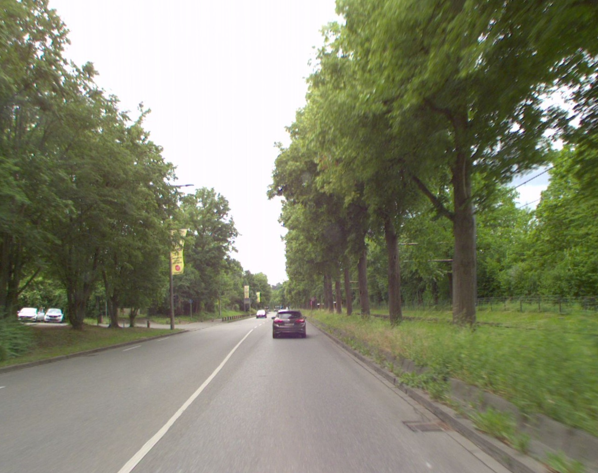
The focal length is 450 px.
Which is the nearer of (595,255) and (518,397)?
(518,397)

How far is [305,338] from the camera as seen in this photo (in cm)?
2281

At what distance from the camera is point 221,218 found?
6387cm

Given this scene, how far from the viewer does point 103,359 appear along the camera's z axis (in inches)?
572

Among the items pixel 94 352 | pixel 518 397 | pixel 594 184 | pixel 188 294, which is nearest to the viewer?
pixel 518 397

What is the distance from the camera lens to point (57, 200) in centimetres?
1341

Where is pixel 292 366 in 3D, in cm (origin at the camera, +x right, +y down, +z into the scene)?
(-18, 339, 1148)

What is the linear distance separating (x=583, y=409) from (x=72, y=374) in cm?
1091

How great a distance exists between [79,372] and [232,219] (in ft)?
170

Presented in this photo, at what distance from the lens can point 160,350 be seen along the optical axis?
1727 cm

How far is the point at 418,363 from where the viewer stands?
28.5 ft

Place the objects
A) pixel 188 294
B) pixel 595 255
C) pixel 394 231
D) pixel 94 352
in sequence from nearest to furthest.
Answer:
pixel 94 352 < pixel 394 231 < pixel 595 255 < pixel 188 294

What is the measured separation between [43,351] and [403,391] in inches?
575

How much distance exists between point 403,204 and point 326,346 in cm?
619

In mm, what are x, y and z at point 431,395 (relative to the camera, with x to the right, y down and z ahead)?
(1994, 2381, 6582)

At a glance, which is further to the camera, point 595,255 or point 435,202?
point 595,255

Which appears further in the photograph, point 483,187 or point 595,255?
point 595,255

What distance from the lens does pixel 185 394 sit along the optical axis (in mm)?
7691

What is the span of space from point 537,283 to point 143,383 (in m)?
35.2

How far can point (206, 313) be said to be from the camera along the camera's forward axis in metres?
70.3

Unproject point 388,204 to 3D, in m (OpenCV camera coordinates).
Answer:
(3.40, -1.15, 17.87)

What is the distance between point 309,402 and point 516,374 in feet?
10.5

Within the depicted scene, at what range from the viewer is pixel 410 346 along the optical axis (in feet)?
30.0
